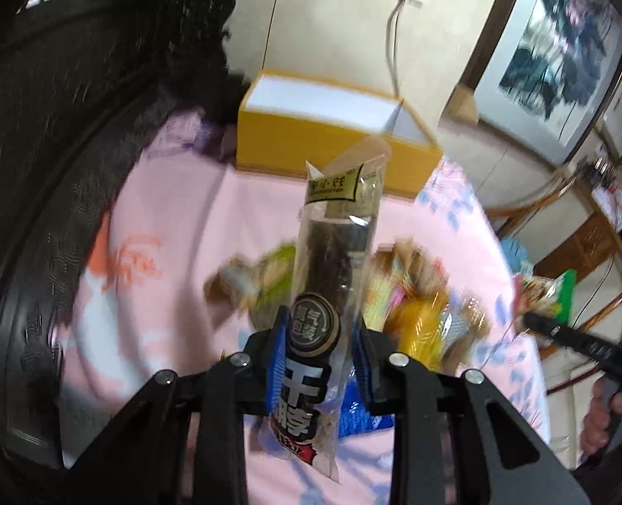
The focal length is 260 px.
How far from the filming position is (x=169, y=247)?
0.290 m

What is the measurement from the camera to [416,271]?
293mm

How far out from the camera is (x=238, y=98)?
432 mm

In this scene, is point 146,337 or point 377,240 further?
point 377,240

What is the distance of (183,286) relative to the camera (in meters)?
0.267

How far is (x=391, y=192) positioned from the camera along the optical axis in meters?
0.429

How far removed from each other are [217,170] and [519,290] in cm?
44.7

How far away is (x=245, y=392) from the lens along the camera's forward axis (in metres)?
0.066

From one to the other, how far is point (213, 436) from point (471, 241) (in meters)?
0.510

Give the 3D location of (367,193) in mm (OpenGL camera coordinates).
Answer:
(24, 25, -104)

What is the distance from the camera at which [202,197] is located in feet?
1.140

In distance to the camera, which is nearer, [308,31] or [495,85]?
[308,31]

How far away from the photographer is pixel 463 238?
42.4cm

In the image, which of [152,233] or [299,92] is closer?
[152,233]

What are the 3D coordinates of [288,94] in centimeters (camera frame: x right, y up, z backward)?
(-5.0, 34.0, -47.4)

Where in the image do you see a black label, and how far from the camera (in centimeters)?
[315,324], 9.7 centimeters

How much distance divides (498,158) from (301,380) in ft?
3.062

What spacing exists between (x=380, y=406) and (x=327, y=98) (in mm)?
567
